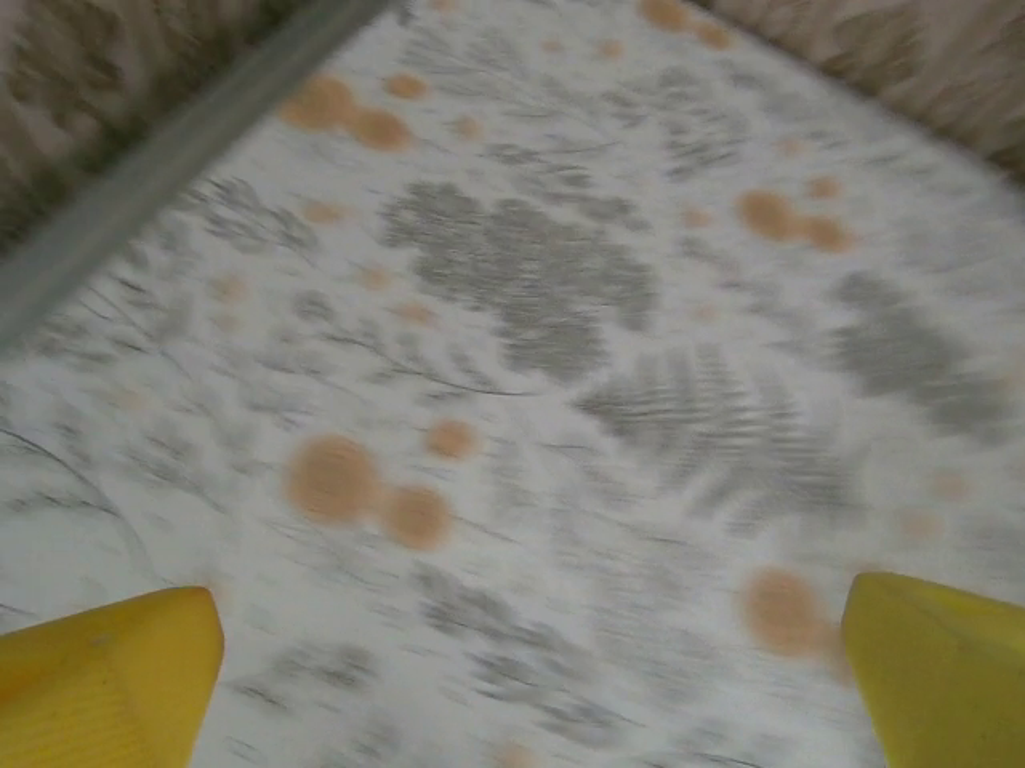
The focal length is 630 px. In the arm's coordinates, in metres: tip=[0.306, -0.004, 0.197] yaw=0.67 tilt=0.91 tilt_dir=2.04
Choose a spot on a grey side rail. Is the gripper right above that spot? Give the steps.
Grey side rail: pixel (160, 152)
Where the gripper would land: (417, 652)
Gap right in the image ≈ -0.147 m
Gap up in the image ≈ 0.239 m
Image right, in the arm's axes = (cos(yaw), sin(yaw)) = (cos(0.67), sin(0.67)) = (0.784, 0.621)
Image up, in the arm's axes = (-sin(yaw), cos(yaw)) = (-0.621, 0.784)
Move = gap right · image right + gap up · image up = -0.147 · (0.784, 0.621) + 0.239 · (-0.621, 0.784) = (-0.264, 0.096) m
Goal = tip + move = (0.306, -0.004) + (-0.264, 0.096) = (0.042, 0.092) m
Distance to move = √((-0.264)² + 0.096²) = 0.281 m
Lined up (within 0.02 m)? 0.281 ≥ 0.02, so no
